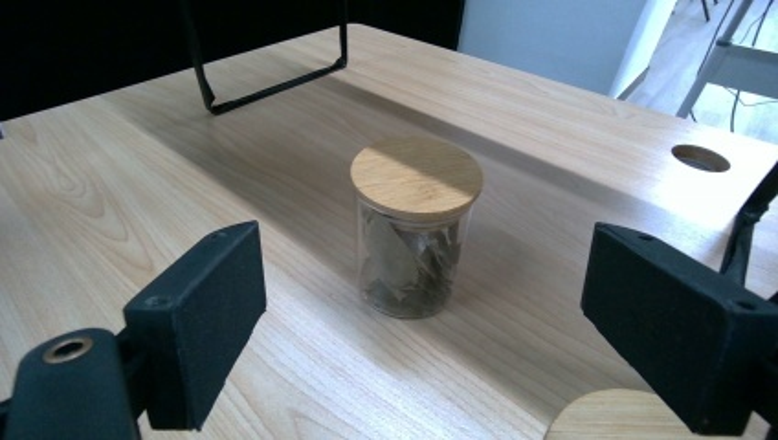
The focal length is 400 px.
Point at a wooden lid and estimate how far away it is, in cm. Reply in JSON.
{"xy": [417, 178], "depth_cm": 19.9}
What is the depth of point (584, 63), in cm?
160.9
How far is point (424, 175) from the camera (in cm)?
20.1
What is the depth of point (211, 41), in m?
1.111
